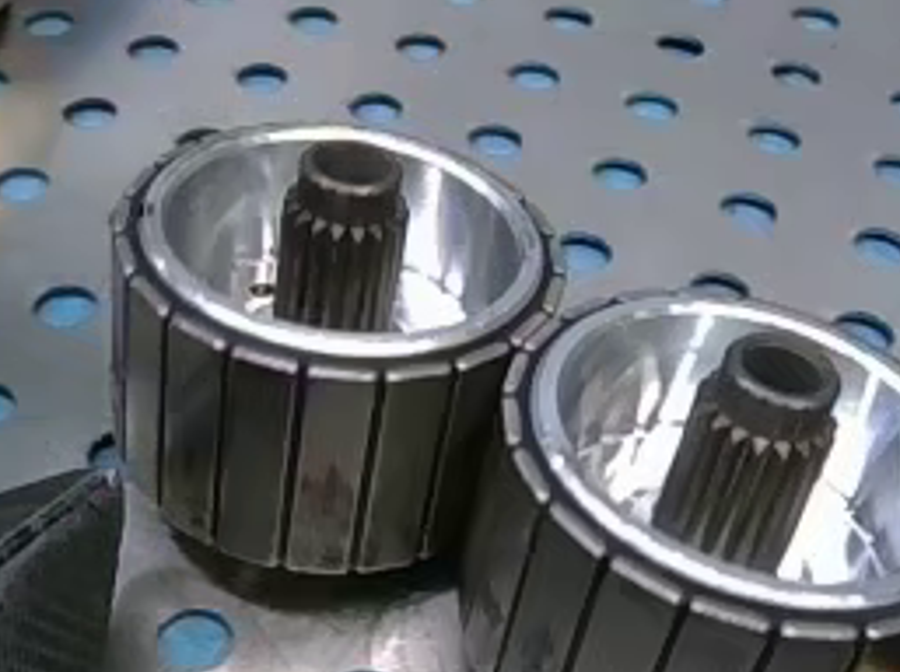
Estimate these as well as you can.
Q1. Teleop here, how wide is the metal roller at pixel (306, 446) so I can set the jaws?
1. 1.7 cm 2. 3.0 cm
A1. 2. 3.0 cm

